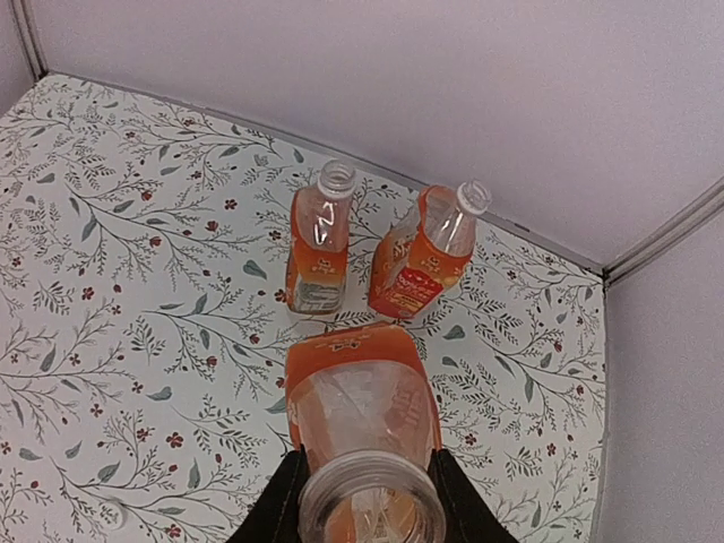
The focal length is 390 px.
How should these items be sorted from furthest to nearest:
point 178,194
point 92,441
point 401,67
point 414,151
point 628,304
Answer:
1. point 628,304
2. point 414,151
3. point 178,194
4. point 401,67
5. point 92,441

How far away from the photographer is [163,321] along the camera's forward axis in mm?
382

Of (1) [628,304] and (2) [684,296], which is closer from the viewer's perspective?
(2) [684,296]

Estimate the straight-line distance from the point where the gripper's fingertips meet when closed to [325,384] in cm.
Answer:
3.0

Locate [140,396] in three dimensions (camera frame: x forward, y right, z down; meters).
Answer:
(0.339, -0.231, 0.132)

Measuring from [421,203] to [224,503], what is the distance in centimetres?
35.7

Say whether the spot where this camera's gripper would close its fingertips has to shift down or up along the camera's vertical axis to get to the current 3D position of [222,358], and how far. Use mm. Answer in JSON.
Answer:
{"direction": "down", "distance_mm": 42}

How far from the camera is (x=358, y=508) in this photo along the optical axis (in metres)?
0.081

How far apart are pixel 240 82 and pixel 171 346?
376 mm

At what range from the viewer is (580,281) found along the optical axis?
1.904ft

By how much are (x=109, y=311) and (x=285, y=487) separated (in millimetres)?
399

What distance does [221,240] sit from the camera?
445mm

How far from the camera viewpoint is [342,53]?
0.431 meters

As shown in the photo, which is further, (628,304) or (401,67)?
(628,304)

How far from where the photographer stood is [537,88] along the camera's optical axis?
1.320ft

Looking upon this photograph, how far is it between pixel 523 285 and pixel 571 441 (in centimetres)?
23.9

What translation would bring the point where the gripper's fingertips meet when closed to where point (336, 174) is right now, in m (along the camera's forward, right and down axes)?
(0.198, -0.022, -0.125)

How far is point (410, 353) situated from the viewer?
126 millimetres

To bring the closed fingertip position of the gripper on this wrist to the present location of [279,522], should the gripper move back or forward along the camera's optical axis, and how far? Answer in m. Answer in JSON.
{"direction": "back", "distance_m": 0.032}

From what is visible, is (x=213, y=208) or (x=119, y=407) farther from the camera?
(x=213, y=208)

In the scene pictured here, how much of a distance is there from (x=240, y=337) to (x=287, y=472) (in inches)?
13.49

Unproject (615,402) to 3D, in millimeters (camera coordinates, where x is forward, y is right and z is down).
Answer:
(517, 416, 219)

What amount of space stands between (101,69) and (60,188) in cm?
25.8

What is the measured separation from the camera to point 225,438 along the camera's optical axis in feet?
1.139

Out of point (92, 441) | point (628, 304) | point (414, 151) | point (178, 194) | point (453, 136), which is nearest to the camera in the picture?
point (92, 441)

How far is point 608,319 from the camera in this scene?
602 millimetres

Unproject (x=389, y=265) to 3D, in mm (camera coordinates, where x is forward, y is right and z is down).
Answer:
(399, 27, -5)
